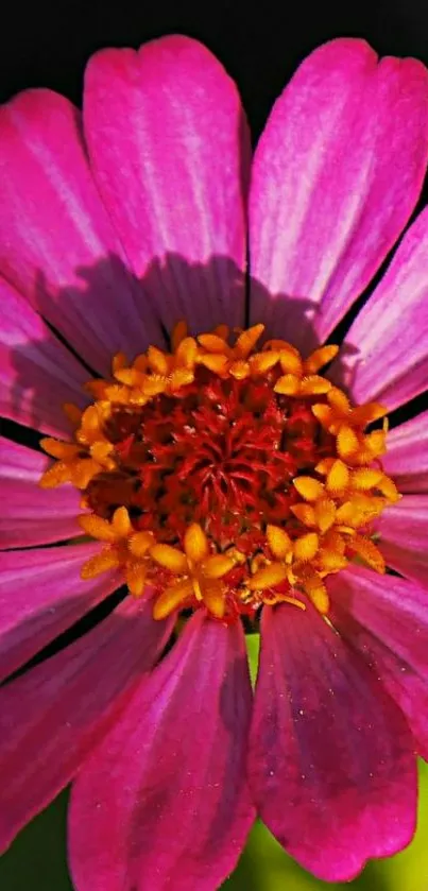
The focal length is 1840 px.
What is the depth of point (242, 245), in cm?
13.5
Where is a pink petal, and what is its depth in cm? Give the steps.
Position in the image: (173, 174)
Edges: (146, 45), (205, 329)
Span in the image = sqrt((205 - 146)**2 + (329 - 45)**2) = 290 px
Physical span ~ 2.1 cm
Distance = focal length * physical span / span in the image = 1840 * 2.1 / 290 = 13.3 cm
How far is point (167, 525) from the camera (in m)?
0.124
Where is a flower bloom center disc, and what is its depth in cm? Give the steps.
Position in the image: (225, 473)
Edges: (44, 447), (397, 498)
Span in the image = sqrt((397 - 44)**2 + (498 - 447)**2) = 357 px
Physical span ~ 2.4 cm
Distance = focal length * physical span / span in the image = 1840 * 2.4 / 357 = 12.4 cm
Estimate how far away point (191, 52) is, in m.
0.128
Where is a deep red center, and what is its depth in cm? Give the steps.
Position in the image: (209, 460)
Edges: (88, 487), (328, 437)
Span in the image = sqrt((328 - 88)**2 + (487 - 437)**2) = 245 px
Physical span ~ 1.7 cm
Distance = focal length * physical span / span in the image = 1840 * 1.7 / 245 = 12.8 cm
